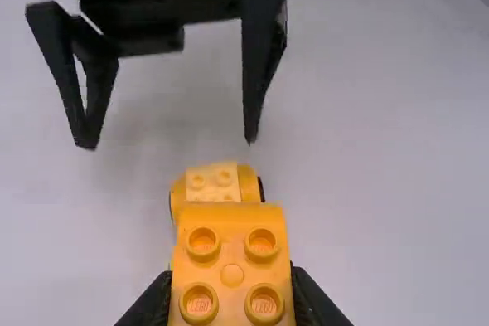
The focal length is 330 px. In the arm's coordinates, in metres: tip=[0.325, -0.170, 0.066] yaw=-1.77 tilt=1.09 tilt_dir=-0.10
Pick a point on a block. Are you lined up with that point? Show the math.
Block: pixel (230, 279)
Where the gripper would land if it went straight down: (232, 287)
Offset right in the image ≈ 0.001 m
Offset up in the image ≈ -0.002 m
Image right, in the arm's axes = (cos(yaw), sin(yaw)) = (cos(-1.77), sin(-1.77)) = (-0.198, -0.980)
Image up, in the arm's axes = (-sin(yaw), cos(yaw)) = (0.980, -0.198)
Move = offset right × image right + offset up × image up = 0.001 × (-0.198, -0.980) + (-0.002) × (0.980, -0.198) = (-0.002, -0.001) m
Goal = tip + move = (0.325, -0.170) + (-0.002, -0.001) = (0.323, -0.171) m
Length of the move = √((-0.002)² + (-0.001)²) = 0.002 m
Lined up (within 0.02 m)? 0.002 < 0.02, so yes
